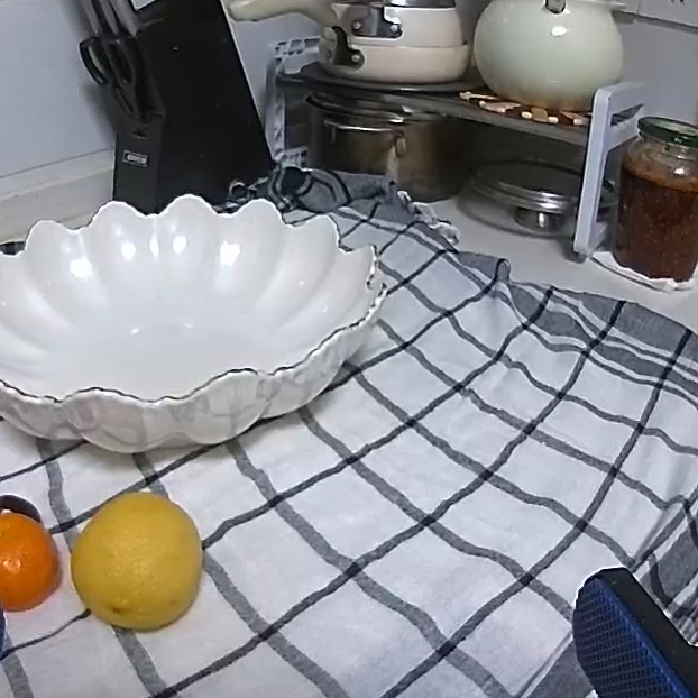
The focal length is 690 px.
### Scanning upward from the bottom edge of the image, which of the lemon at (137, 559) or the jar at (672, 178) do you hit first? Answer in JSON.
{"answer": "the lemon"}

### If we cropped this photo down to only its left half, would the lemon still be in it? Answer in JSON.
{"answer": "yes"}

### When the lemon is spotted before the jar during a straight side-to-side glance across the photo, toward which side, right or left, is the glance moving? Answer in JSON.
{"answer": "right"}

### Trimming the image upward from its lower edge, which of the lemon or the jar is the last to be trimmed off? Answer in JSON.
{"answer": "the jar"}

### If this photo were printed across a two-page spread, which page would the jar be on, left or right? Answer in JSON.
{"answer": "right"}

